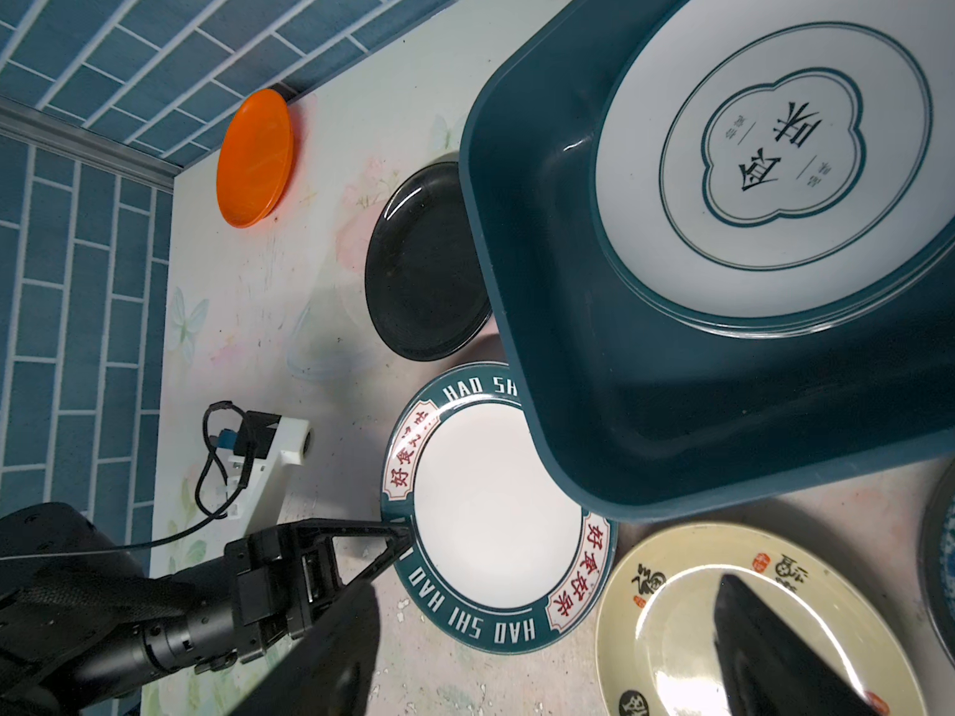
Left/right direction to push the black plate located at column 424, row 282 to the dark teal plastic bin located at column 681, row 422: right.
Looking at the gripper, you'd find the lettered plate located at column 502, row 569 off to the left in this shot.
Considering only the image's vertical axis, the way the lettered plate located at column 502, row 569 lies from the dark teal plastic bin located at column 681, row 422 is down.
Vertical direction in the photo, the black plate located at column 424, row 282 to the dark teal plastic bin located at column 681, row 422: down.
